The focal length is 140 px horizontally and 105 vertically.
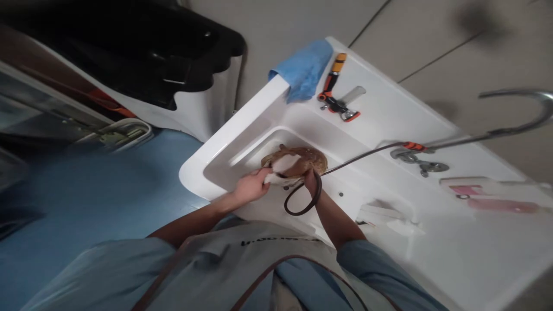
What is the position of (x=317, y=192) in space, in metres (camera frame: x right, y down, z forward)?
(0.142, 0.146, 0.432)

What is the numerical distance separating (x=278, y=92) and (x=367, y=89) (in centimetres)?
33.6

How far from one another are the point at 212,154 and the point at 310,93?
0.416 m

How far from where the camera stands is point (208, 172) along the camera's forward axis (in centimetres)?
60.6

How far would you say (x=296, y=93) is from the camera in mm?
437

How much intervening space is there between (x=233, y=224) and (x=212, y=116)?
923 millimetres

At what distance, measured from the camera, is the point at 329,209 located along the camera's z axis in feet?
1.311

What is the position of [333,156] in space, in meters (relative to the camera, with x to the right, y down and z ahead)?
(0.347, -0.013, 0.781)

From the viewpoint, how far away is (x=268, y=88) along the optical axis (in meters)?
0.377

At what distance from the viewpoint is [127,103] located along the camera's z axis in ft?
2.972

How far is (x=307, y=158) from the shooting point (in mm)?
459

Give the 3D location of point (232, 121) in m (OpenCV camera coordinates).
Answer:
(-0.116, -0.137, 0.389)

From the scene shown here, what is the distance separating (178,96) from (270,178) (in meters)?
0.673

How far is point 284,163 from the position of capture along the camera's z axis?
39.4 cm

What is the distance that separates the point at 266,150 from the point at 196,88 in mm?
498

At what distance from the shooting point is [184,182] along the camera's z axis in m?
0.371

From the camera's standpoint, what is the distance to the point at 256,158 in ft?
2.529

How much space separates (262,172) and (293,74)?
1.195 feet
